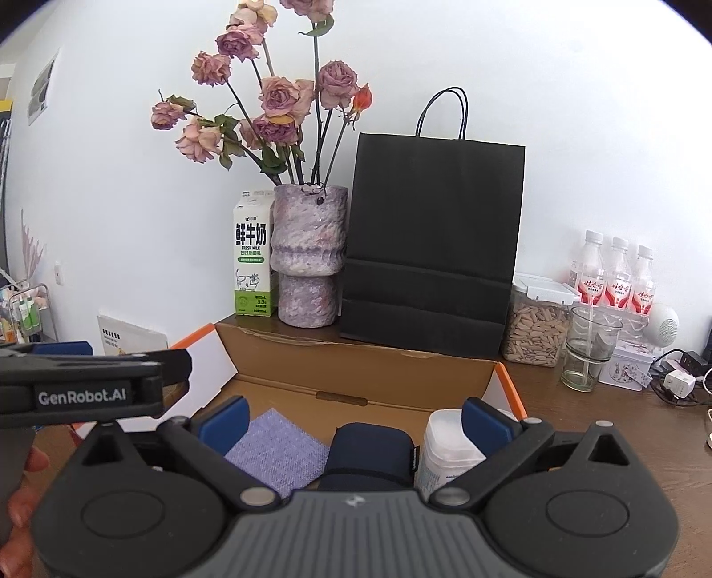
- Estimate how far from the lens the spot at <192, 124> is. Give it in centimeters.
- 38.4 cm
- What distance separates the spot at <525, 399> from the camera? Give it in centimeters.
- 37.8 cm
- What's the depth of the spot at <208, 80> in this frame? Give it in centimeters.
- 38.5 cm
